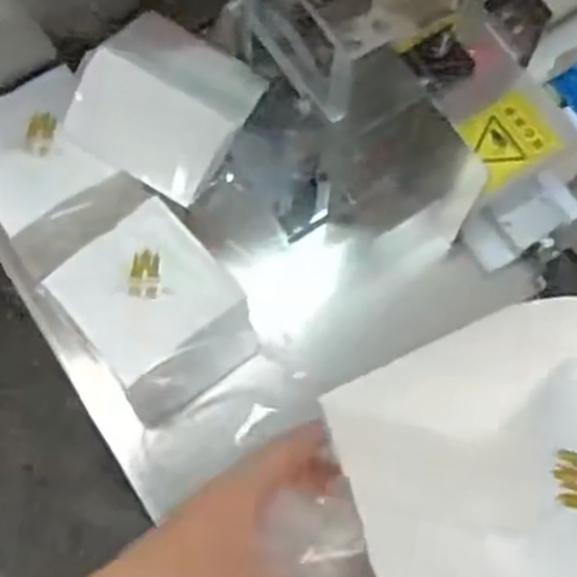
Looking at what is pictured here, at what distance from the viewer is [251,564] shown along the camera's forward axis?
395 mm

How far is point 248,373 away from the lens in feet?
2.539

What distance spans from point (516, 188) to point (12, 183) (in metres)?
0.415

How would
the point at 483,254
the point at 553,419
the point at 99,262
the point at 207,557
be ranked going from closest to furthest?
1. the point at 553,419
2. the point at 207,557
3. the point at 99,262
4. the point at 483,254

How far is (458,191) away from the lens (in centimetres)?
74.8

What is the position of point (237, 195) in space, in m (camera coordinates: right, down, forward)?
(-0.045, -0.081, 0.749)

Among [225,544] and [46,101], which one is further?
[46,101]

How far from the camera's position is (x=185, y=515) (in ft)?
1.287

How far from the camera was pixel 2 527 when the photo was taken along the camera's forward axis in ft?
4.674

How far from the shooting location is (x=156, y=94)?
25.90 inches

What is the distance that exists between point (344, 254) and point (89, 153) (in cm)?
23.6

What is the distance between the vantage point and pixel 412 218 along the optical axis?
29.72 inches

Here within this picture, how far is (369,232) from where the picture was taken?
2.463 ft

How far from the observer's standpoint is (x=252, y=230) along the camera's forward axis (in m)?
0.759

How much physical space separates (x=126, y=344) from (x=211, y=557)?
0.921 feet

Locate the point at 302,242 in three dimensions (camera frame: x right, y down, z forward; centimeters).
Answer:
(1.3, -4.0, 75.8)

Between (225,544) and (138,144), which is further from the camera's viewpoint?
(138,144)

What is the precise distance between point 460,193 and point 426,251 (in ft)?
0.208

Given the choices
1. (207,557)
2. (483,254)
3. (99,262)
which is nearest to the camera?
(207,557)

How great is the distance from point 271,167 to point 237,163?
3.0 cm

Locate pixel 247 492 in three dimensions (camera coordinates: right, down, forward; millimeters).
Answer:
(-19, 96, 399)

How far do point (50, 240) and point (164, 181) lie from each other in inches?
4.07
